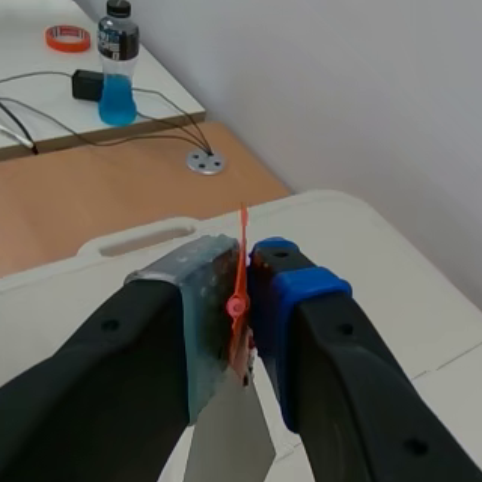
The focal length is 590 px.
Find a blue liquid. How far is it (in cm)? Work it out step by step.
Location: (118, 107)
Endpoints: (118, 76), (118, 125)
Span in pixels = 125 - 76 = 49 px
Physical span: about 8.9 cm
Distance from the camera = focal length * physical span / span in pixels = 590 * 8.9 / 49 = 107.2 cm
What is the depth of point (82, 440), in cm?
7.5
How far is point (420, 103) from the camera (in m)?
0.78
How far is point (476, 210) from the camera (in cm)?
76.7
